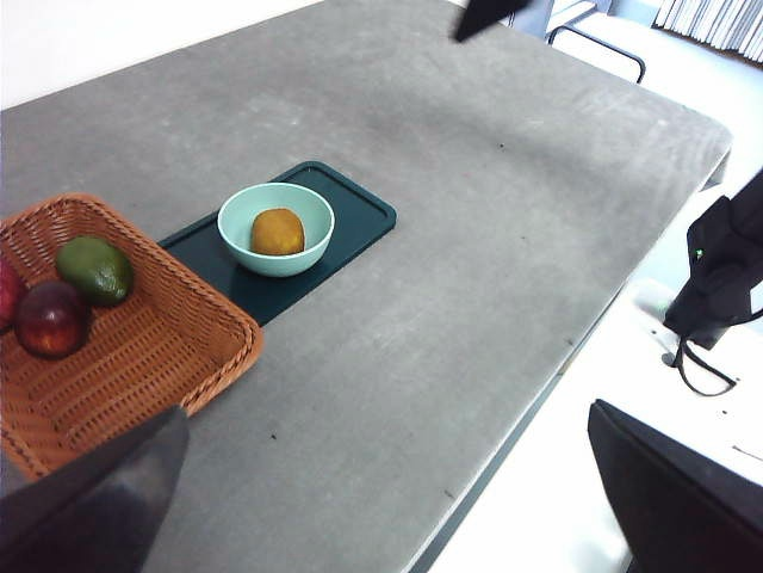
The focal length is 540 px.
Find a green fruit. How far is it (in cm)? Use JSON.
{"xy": [94, 269], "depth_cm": 50.1}
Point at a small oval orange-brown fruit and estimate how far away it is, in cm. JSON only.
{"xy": [275, 229], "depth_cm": 57.4}
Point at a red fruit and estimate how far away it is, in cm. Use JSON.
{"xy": [50, 318], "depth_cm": 45.9}
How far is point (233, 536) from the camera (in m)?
0.419
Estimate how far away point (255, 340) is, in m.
0.462
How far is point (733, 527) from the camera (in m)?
0.077
